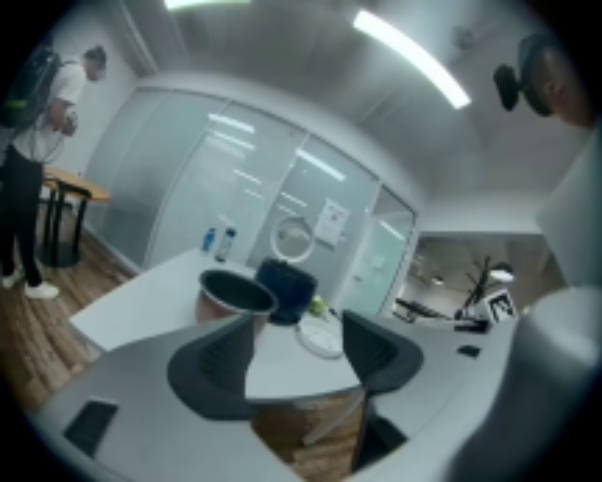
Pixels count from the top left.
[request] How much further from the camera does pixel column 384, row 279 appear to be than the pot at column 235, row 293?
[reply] 1.61 m
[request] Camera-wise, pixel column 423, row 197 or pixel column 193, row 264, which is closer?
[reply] pixel column 193, row 264
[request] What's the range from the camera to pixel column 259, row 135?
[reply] 1.35 m
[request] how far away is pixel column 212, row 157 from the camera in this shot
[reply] 1.26 m
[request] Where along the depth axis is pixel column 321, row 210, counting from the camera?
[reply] 1.56 m
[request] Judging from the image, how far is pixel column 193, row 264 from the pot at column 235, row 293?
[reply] 0.42 m
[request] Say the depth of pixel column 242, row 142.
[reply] 1.32 m
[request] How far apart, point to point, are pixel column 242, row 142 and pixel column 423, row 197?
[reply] 2.87 m
